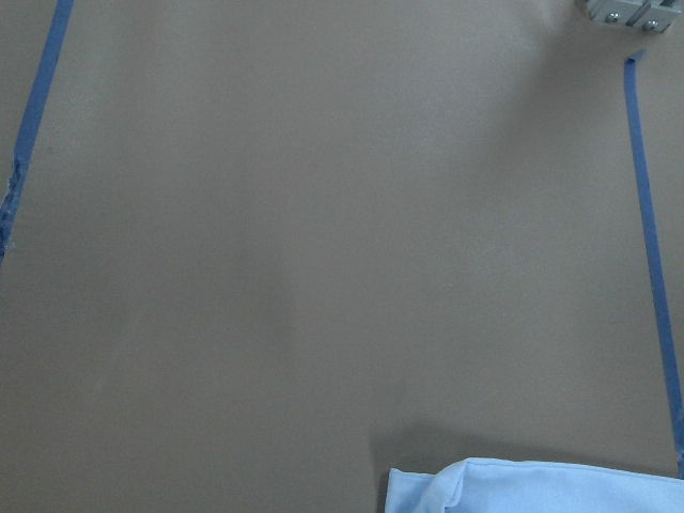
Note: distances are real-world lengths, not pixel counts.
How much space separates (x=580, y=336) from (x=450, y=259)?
0.093 metres

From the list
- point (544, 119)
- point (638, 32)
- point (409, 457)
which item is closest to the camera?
point (409, 457)

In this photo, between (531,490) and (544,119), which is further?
(544,119)

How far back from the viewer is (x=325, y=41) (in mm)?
339

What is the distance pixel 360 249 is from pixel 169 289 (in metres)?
0.111

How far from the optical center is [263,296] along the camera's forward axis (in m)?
0.281

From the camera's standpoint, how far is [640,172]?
1.149 feet

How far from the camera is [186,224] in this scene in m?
0.286

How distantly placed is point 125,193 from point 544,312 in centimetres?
25.9

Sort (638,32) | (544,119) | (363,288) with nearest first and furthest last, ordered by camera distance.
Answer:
(363,288), (544,119), (638,32)

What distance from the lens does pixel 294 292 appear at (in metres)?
0.285

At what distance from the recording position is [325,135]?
0.318 m

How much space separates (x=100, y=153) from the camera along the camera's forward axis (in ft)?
0.950

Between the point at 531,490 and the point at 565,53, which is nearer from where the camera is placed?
the point at 531,490

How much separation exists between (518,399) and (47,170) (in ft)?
0.983

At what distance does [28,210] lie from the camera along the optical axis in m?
0.273

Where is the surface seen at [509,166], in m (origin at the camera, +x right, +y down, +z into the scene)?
(0.112, -0.063, 0.334)

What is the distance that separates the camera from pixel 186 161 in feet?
0.973

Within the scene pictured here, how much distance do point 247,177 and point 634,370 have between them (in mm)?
264

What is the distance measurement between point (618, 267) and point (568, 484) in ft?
0.462

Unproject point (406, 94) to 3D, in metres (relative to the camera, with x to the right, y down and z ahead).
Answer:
(0.043, -0.112, 0.337)

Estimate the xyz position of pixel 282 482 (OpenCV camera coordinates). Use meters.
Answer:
(-0.031, 0.114, 0.254)

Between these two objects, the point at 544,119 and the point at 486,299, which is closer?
the point at 486,299
